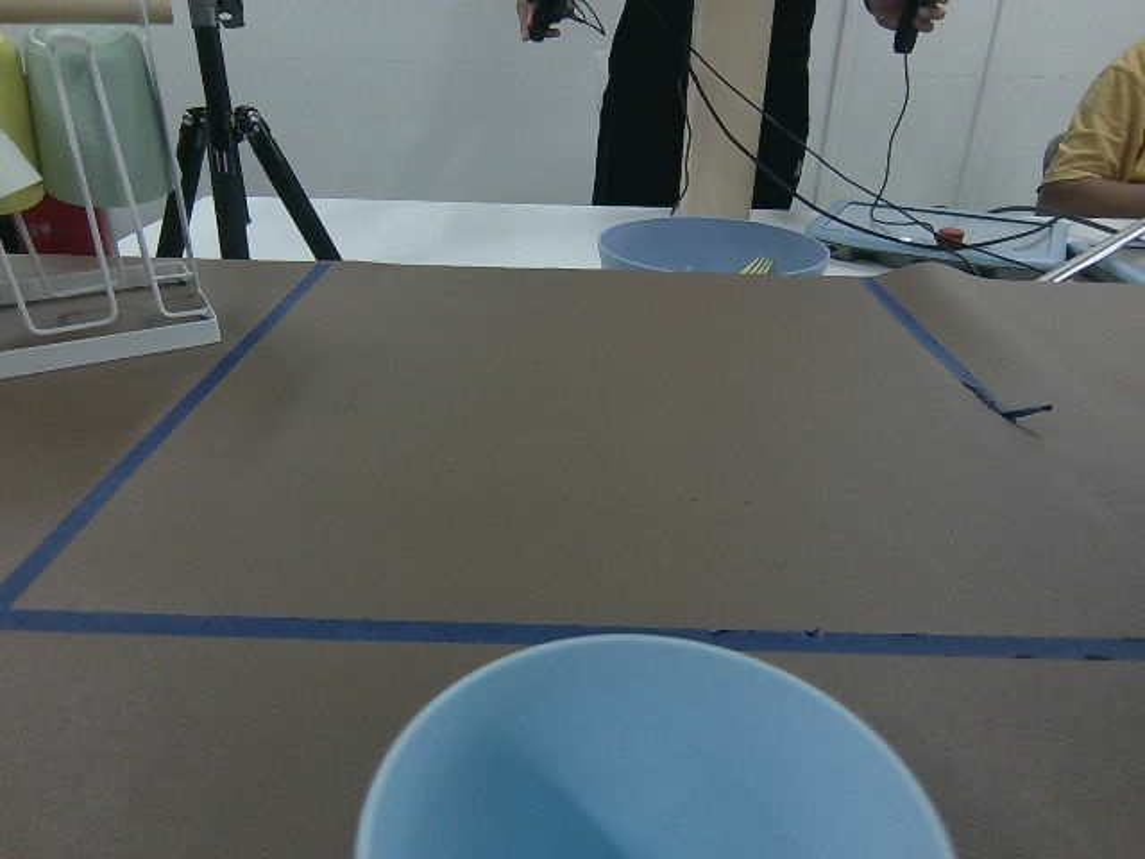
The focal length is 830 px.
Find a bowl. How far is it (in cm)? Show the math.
Location: (657, 242)
Edges: (598, 241), (825, 247)
Span in the image = √((825 - 598)² + (247 - 241)²) = 227 px
True span ≈ 19.6 cm
Distance = focal length × true span / span in the image = 830 × 19.6 / 227 = 71.7 cm
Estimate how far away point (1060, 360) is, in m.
0.480
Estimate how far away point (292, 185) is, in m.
0.796
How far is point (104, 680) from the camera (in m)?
0.246
